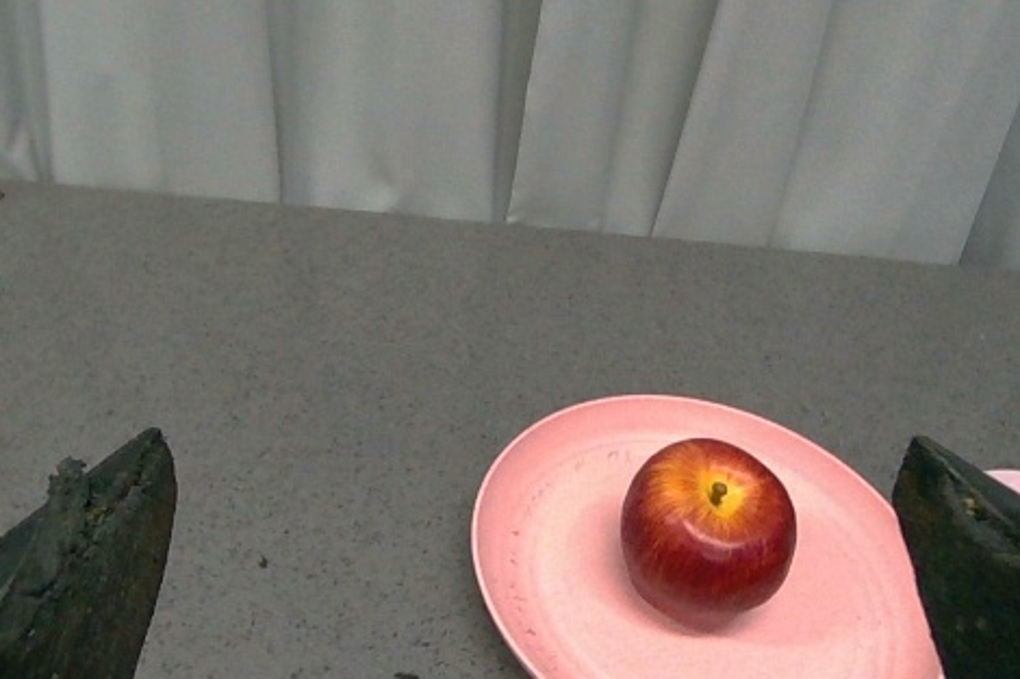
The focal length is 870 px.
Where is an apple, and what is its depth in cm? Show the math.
Pixel: (706, 528)
Opposite edges: (708, 439), (708, 625)
Span in the image = 625 - 439 = 186 px
True span ≈ 8.5 cm
Depth = focal length · true span / span in the image = 870 · 8.5 / 186 = 39.8 cm
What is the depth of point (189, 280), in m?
0.655
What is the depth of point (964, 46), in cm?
65.3
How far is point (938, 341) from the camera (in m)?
0.649
